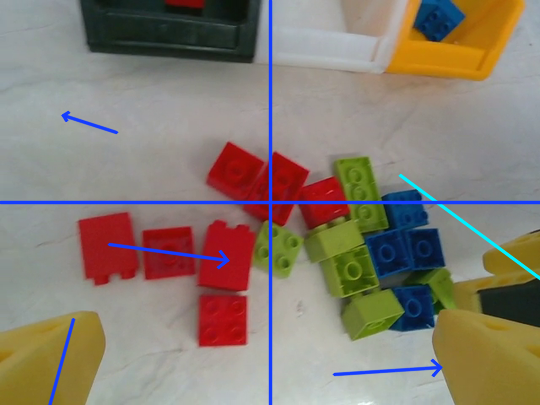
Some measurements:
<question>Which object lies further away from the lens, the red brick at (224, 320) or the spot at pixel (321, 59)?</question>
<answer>the spot at pixel (321, 59)</answer>
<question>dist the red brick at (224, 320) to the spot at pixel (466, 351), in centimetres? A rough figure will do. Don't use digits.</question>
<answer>sixteen centimetres</answer>
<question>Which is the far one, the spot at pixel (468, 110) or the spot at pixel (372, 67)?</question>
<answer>the spot at pixel (468, 110)</answer>
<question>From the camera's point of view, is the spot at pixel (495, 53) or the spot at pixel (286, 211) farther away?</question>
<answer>the spot at pixel (495, 53)</answer>
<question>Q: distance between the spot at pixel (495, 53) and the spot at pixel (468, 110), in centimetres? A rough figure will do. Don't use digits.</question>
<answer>six centimetres</answer>
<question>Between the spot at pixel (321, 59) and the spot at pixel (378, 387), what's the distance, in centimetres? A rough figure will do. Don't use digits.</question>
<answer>twenty-six centimetres</answer>
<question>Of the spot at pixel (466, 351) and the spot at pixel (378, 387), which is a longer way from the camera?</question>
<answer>the spot at pixel (378, 387)</answer>
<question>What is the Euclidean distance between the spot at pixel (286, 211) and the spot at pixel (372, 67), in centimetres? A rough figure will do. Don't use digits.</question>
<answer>fifteen centimetres</answer>
